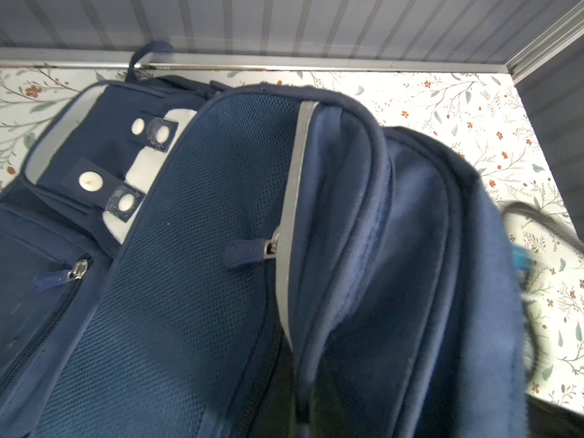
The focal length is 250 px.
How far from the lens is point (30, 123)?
302 millimetres

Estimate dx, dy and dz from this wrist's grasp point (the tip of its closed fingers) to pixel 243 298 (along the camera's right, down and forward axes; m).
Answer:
(-0.027, -0.012, 0.033)

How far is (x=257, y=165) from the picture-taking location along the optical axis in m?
0.136

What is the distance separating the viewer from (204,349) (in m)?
0.125

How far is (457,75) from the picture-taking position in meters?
0.485

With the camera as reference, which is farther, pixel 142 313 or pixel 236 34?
pixel 236 34

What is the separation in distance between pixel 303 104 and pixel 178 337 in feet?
0.416

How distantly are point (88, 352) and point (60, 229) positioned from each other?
0.470ft

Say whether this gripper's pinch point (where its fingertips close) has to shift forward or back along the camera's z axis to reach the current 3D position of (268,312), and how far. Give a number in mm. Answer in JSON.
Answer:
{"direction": "forward", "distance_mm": 21}

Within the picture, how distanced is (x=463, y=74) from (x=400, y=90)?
17.2 centimetres

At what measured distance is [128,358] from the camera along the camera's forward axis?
0.130m

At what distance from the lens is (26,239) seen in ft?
0.713

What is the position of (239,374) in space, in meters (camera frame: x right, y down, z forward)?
(-0.024, 0.068, 0.115)

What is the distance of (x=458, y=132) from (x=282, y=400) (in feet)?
1.745

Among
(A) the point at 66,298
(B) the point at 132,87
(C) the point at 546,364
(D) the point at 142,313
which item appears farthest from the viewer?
(C) the point at 546,364

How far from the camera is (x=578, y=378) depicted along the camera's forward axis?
378 mm

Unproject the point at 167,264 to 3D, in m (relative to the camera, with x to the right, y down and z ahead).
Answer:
(-0.068, 0.023, 0.138)

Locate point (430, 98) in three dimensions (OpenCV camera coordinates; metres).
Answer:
(0.262, -0.212, 0.453)

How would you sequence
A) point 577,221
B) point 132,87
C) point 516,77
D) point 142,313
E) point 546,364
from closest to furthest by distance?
point 142,313 → point 132,87 → point 546,364 → point 577,221 → point 516,77

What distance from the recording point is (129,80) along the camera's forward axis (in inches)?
13.14

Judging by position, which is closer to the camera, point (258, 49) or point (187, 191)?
point (187, 191)

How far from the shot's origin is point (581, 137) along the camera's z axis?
1.499ft

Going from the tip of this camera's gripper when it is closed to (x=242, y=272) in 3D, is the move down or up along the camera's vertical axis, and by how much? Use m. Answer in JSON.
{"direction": "up", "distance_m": 0.024}

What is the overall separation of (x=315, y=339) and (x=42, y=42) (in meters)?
0.499

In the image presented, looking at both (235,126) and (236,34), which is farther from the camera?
(236,34)

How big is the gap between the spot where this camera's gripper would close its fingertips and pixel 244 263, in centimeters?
5.0

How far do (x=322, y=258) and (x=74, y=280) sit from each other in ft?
0.739
